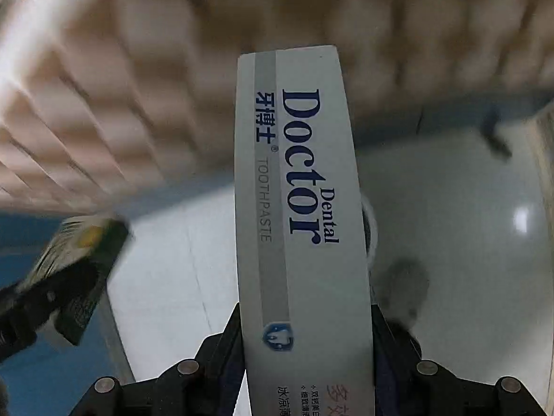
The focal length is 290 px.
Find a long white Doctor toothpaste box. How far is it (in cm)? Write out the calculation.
Pixel: (302, 218)
Endpoints: (238, 284), (368, 277)
Size in the image = sqrt((368 - 238)^2 + (284 - 277)^2) = 130 px
Actual size ≈ 4.6 cm
Depth = focal length * actual size / size in the image = 290 * 4.6 / 130 = 10.3 cm
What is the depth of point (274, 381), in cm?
9.1
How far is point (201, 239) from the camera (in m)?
0.94
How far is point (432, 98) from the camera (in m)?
0.31
